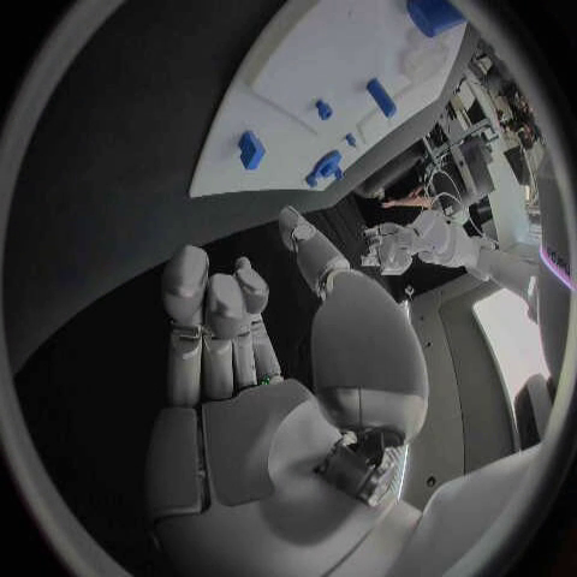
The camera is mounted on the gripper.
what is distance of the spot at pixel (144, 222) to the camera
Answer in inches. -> 5.0 in
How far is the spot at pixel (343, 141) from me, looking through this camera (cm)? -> 22.9 cm
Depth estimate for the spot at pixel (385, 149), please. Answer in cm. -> 40.2 cm
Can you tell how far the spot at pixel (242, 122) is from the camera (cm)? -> 10.6 cm
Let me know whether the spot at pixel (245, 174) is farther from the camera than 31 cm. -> nope
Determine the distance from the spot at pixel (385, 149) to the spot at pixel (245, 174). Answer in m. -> 0.514 m
